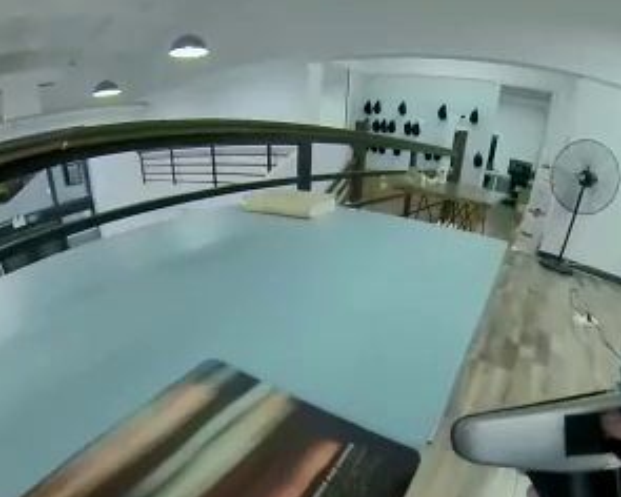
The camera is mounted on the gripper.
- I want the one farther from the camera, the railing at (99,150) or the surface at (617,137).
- The surface at (617,137), by depth.
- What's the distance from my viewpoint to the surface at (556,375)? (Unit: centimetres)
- 130.8 cm or so.
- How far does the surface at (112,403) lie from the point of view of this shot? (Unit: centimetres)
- Close to 21.4 cm.
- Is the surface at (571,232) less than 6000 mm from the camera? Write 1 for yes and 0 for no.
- 1
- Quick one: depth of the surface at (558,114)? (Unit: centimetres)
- Roughly 386.1 cm from the viewpoint.
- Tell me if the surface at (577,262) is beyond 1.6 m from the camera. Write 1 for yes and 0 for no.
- 1
